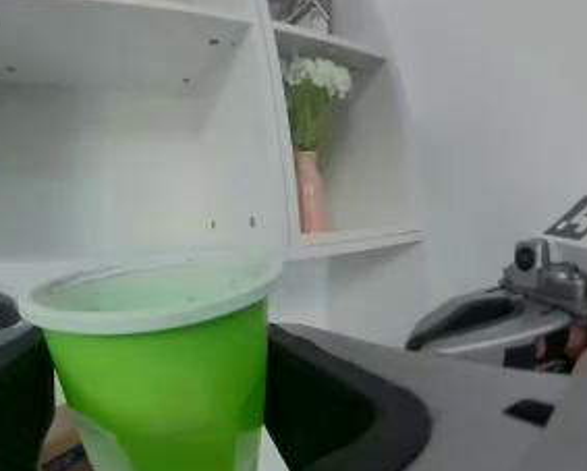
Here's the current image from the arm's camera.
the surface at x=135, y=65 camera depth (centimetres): 40.8
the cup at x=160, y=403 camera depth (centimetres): 5.9
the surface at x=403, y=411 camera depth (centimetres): 5.2
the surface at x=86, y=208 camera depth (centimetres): 44.2
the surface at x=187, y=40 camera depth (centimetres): 37.9
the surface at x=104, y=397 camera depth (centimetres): 5.6
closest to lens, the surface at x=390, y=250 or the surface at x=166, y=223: surface at x=166, y=223
